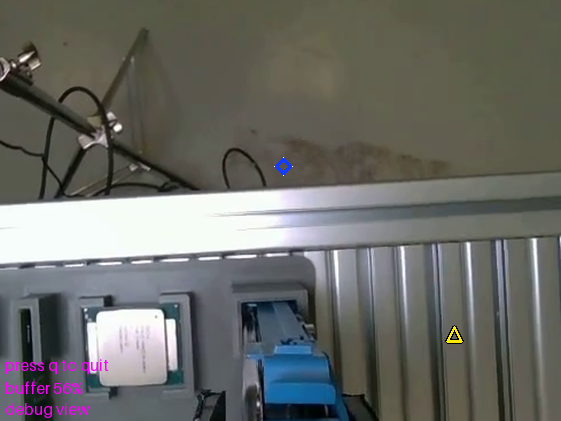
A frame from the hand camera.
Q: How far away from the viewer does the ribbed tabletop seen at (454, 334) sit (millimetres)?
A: That's 274 mm.
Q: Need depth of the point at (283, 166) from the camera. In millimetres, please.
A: Depth: 1115 mm.
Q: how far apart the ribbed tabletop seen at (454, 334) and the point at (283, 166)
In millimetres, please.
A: Around 866 mm, point to point.
